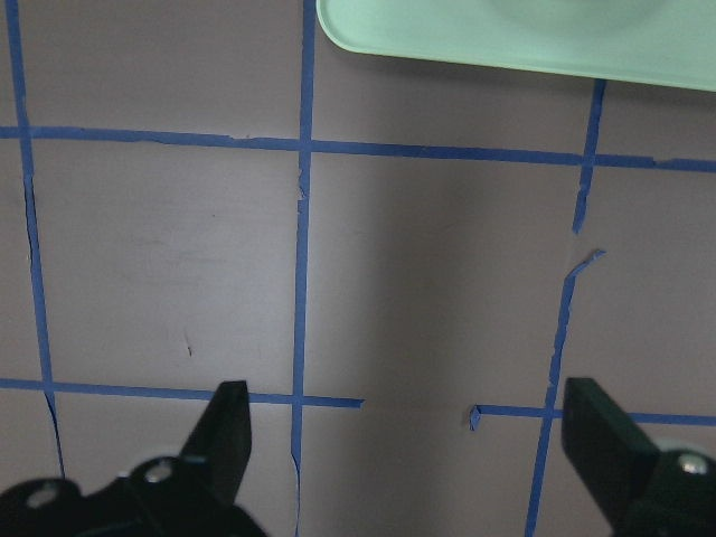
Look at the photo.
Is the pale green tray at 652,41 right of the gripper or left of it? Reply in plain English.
The pale green tray at 652,41 is positioned to the gripper's right.
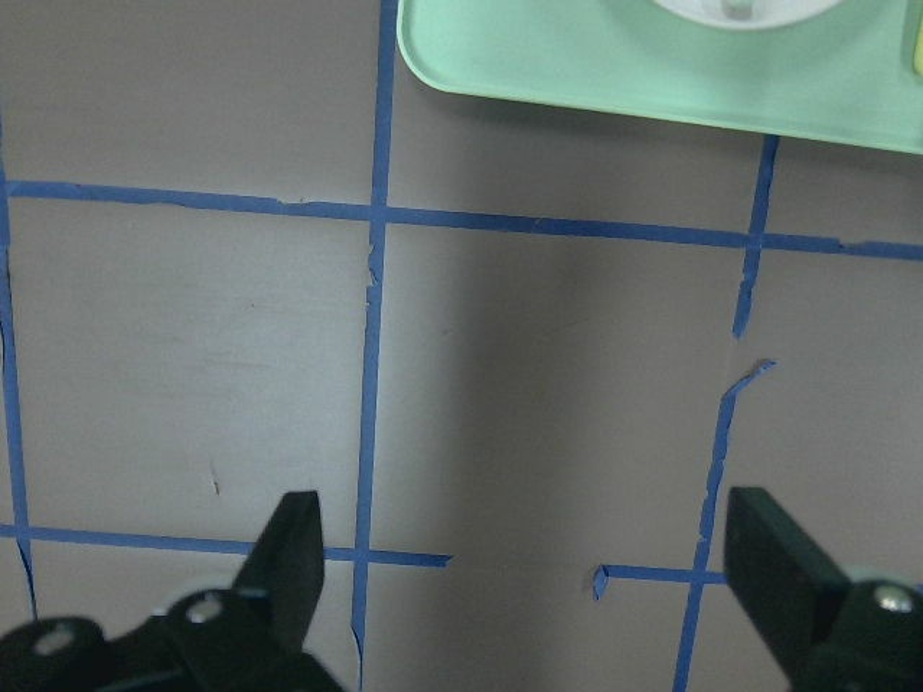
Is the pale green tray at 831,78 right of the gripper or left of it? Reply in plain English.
The pale green tray at 831,78 is positioned to the gripper's right.
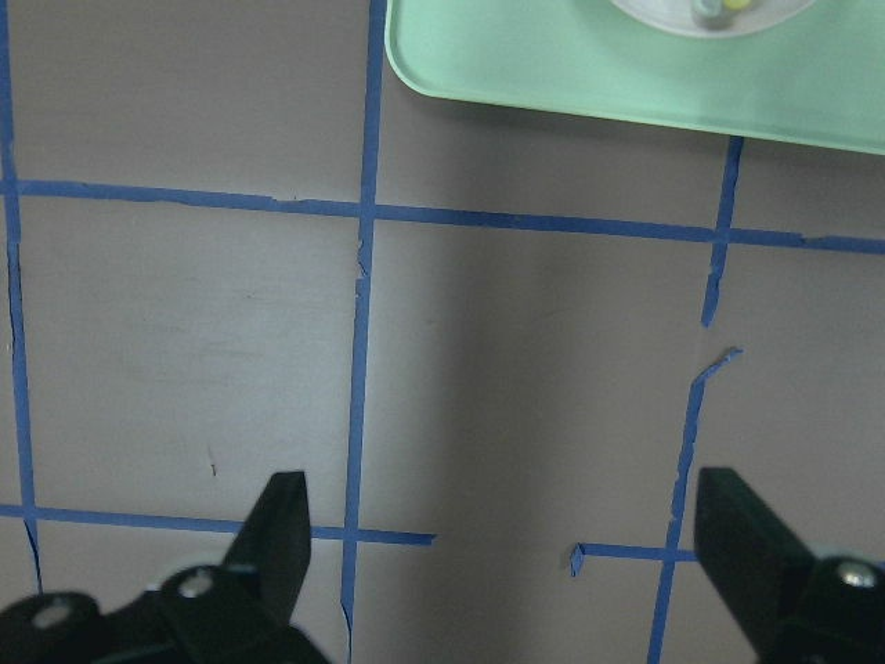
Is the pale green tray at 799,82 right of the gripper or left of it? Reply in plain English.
The pale green tray at 799,82 is positioned to the gripper's right.
